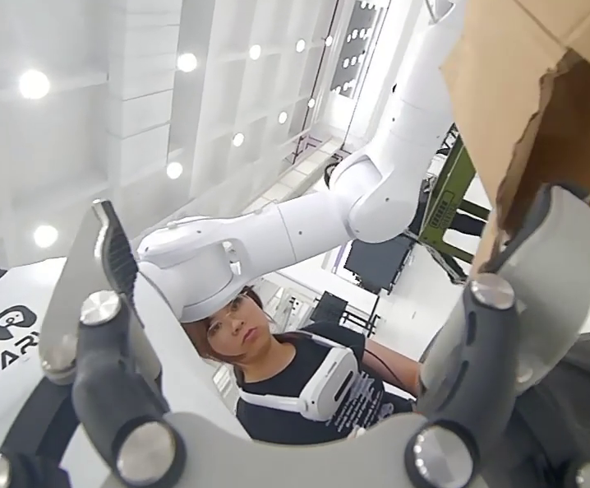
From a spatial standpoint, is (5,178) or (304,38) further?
(304,38)

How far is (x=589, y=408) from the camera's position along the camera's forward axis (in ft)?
1.704

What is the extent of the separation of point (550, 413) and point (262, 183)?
7124mm

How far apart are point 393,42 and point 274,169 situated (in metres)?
3.075

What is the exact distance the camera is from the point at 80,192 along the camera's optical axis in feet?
15.204

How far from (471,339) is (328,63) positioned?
7.735 m

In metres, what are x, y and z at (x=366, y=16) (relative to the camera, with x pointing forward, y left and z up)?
(6.490, -1.219, 4.047)

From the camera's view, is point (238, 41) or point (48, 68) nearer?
point (48, 68)

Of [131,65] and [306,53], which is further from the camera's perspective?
[306,53]

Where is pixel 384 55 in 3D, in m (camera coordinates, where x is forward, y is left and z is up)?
(6.369, -1.487, 3.224)

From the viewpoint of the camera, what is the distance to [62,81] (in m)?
3.876

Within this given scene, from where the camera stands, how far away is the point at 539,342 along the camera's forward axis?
87 mm

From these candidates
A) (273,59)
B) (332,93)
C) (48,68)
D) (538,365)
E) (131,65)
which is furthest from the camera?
(332,93)

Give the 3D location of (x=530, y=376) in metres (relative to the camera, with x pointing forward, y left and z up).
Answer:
(0.087, -0.051, -0.029)

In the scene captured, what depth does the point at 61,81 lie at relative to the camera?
151.75 inches

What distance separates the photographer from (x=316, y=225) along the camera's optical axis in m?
0.551

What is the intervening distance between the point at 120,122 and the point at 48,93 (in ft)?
2.594

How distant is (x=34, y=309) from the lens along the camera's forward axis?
334mm

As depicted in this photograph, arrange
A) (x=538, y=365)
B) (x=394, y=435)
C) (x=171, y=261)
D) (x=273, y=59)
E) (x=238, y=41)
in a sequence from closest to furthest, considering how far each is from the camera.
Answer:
(x=394, y=435)
(x=538, y=365)
(x=171, y=261)
(x=238, y=41)
(x=273, y=59)

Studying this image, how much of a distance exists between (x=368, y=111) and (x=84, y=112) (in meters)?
4.491

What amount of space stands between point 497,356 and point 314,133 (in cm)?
761.7

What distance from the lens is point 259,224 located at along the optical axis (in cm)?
55.5

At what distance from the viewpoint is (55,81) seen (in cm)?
382.3
